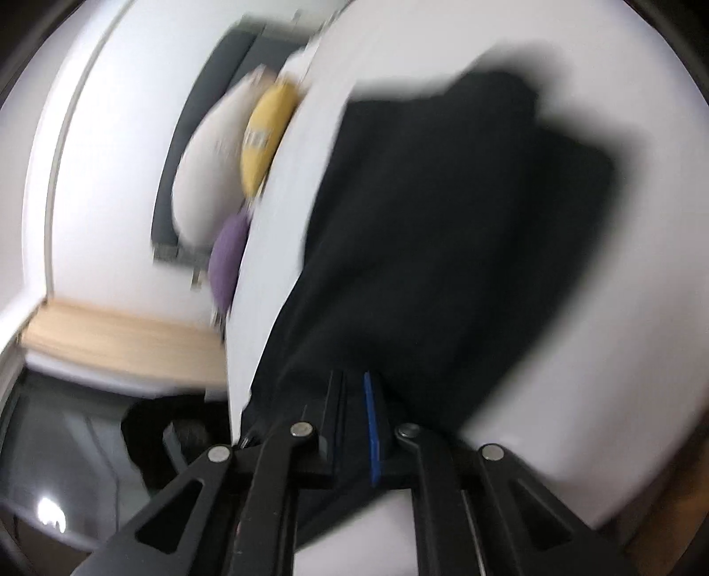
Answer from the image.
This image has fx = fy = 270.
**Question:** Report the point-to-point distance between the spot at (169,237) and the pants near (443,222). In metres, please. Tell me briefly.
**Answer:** Just about 2.61 m.

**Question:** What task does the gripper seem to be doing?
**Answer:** It seems to be handling or folding a dark piece of clothing or cloth on a bed.

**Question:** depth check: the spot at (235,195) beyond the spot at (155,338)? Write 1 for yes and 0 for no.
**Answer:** 0

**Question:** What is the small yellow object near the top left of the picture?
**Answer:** It is a yellow pillow.

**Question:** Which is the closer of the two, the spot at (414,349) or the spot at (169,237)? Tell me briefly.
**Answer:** The spot at (414,349) is closer to the camera.

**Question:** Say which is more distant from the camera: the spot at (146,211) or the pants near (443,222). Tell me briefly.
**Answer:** The more distant is the spot at (146,211).

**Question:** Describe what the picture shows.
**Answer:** A tilted, blurry view from a gripper shows a dark piece of cloth on a white bed, with white, yellow and purple pillows by a grey headboard.

